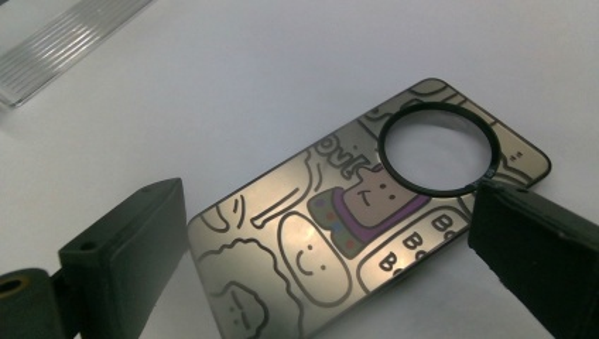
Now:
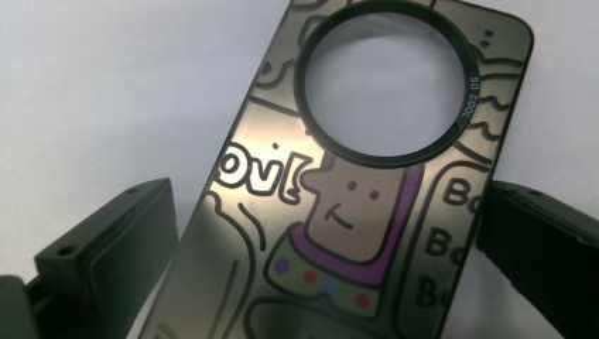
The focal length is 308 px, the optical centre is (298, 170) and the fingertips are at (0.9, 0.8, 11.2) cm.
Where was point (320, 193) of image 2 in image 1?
[363, 181]
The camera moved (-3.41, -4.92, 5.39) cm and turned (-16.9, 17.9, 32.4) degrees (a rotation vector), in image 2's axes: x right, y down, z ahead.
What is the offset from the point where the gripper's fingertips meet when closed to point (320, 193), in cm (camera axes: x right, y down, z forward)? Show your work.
Same point in image 1: (363, 181)
Lens distortion: small
Without the rotation = (363, 181) rotated by (16.9, -17.9, -32.4) degrees = (240, 82)
Shift in y = 82 − 193 = -111 px
Pixels from centre = 82 − 170 = -88 px
Depth = (focal length × move down − pixels from centre × move ahead) / shift = (308 × (-4.92) − (-88) × 5.39) / (-111) = (-1515.36 − (-474.32)) / (-111) = -1041.04 / (-111) = 9.4 cm
Right of the camera = (x − centre x) × depth / focal length = (320 − 298) × 9.4 / 308 = 0.7 cm
Down from the camera = (y − centre y) × depth / focal length = (193 − 170) × 9.4 / 308 = 0.7 cm
Offset = (right, down, depth) − fingertips = (0.7, 0.7, 9.4) − (0.9, 0.8, 11.2) = (-0.2, -0.1, -1.8) cm
Between the fingers? yes
